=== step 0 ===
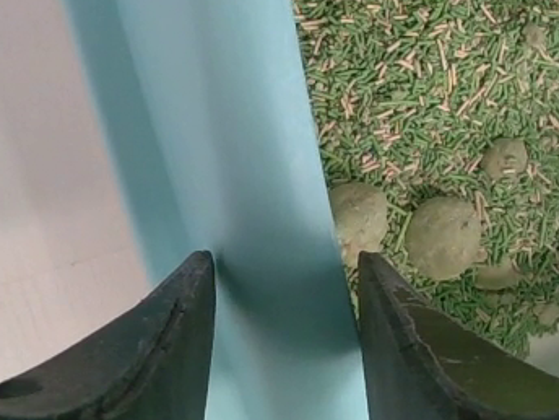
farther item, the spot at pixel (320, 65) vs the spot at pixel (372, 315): the spot at pixel (320, 65)
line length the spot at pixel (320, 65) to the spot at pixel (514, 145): 9.3 cm
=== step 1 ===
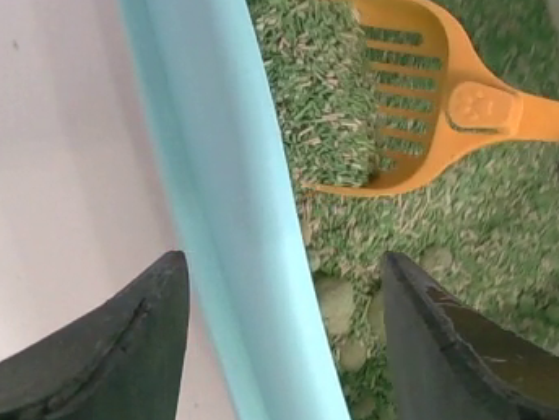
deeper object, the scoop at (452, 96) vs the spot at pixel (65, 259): the spot at pixel (65, 259)
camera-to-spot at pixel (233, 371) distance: 28.4 cm
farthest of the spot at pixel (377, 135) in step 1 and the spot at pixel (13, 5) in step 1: the spot at pixel (13, 5) in step 1
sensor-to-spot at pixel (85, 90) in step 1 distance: 38.7 cm
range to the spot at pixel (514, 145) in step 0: 27.1 cm
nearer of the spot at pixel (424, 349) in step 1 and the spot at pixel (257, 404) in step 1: the spot at pixel (424, 349) in step 1
